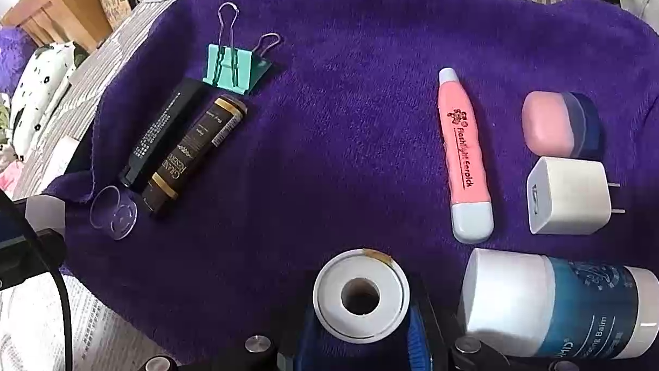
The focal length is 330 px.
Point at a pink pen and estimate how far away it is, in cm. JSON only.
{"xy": [464, 154], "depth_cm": 13.4}
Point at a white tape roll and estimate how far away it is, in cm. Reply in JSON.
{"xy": [360, 295], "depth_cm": 10.5}
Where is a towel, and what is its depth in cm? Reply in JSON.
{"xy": [356, 132], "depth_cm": 16.0}
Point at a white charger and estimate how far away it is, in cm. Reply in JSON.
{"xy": [567, 194], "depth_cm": 10.7}
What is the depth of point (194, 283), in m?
0.141
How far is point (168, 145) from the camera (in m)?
0.172
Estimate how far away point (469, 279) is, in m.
0.105
